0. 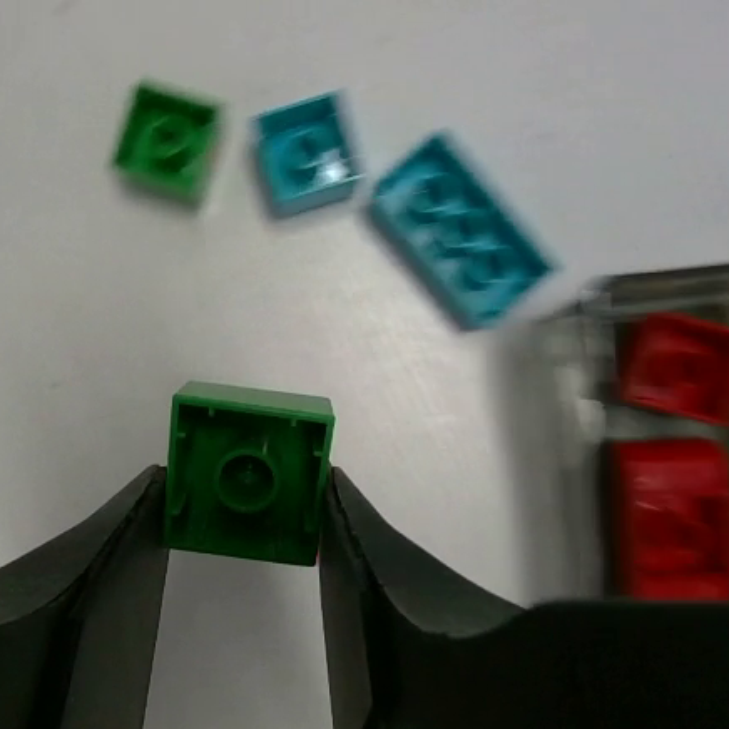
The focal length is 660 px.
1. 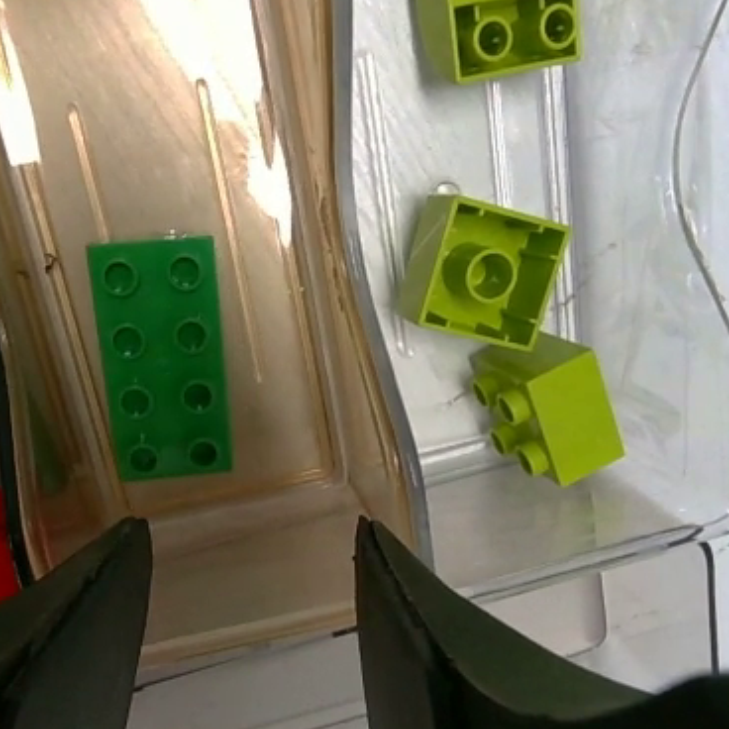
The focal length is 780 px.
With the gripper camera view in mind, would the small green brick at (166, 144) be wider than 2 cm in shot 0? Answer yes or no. yes
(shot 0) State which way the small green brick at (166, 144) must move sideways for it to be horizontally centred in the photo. right
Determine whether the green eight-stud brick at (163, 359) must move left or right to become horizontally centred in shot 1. right
